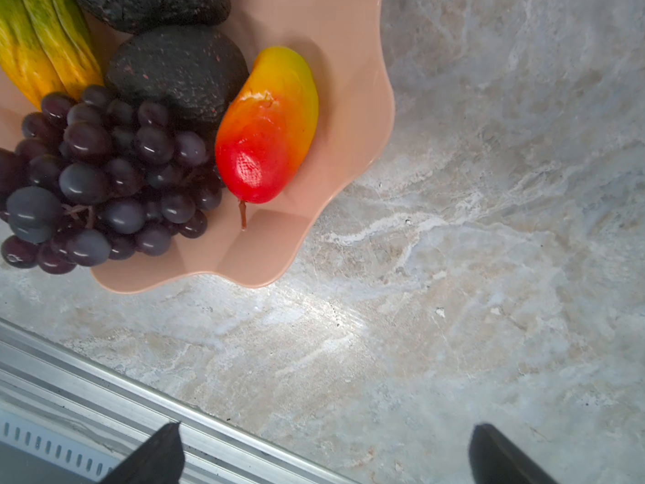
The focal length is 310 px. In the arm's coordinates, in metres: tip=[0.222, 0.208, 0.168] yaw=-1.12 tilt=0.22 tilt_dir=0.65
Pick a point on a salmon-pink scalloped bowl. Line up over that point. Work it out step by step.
Salmon-pink scalloped bowl: at (325, 24)
Spot straight below the gripper: (343, 281)
Gap right in the picture: about -0.011 m
Gap up in the picture: about 0.156 m
Picture right, in the arm's axes = (cos(yaw), sin(yaw)) = (cos(-1.12), sin(-1.12)) = (0.436, -0.900)
Picture up, in the arm's axes = (-sin(yaw), cos(yaw)) = (0.900, 0.436)
Move = gap right * picture right + gap up * picture up = -0.011 * (0.436, -0.900) + 0.156 * (0.900, 0.436) = (0.136, 0.078) m
Target = tip + move = (0.222, 0.208) + (0.136, 0.078) = (0.358, 0.286) m
Length of the move = sqrt(0.136^2 + 0.078^2) = 0.157 m
Lined up already (within 0.02 m)? 0.157 >= 0.02, so no
